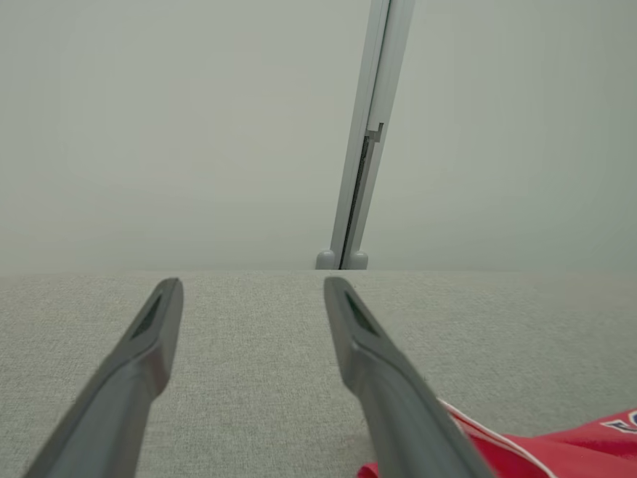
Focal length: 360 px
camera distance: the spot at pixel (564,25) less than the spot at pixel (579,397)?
No.
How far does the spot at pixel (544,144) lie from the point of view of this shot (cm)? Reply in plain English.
In this image, the depth of the spot at pixel (544,144) is roughly 79.2cm.
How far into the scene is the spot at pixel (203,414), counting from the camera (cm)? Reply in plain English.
Looking through the camera, the spot at pixel (203,414) is about 21.7cm away.
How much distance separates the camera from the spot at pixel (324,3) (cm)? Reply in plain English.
In this image, the depth of the spot at pixel (324,3) is roughly 59.7cm.
